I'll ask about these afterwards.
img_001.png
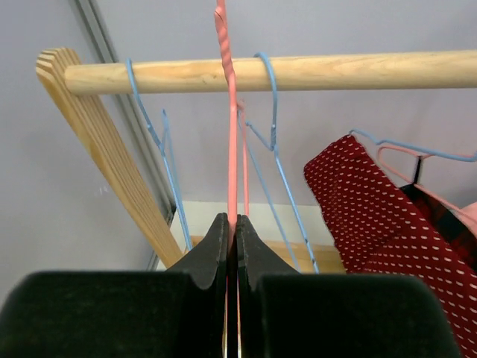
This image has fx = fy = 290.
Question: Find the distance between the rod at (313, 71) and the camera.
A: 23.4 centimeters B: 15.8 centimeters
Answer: A

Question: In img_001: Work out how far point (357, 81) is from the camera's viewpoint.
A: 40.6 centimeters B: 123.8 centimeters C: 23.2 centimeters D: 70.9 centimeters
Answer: C

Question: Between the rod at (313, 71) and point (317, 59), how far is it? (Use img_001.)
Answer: 1.0 centimeters.

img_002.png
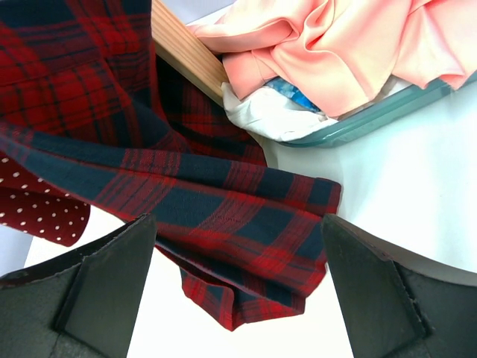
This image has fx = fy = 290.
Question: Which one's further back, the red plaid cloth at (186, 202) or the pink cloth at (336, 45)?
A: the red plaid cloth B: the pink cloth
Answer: B

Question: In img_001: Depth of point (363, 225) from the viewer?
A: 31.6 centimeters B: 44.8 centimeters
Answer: B

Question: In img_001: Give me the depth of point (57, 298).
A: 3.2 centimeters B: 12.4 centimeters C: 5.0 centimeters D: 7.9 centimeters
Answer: A

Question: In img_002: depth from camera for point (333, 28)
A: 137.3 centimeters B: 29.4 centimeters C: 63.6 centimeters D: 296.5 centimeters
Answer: B

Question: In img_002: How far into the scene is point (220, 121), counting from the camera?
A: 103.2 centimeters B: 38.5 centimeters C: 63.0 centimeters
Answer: B

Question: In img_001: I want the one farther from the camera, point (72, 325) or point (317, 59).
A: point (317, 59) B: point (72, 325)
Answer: A

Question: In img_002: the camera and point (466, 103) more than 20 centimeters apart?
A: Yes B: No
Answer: A

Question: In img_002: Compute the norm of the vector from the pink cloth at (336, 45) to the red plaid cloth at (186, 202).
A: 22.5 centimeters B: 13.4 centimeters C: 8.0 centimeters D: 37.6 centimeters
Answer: A

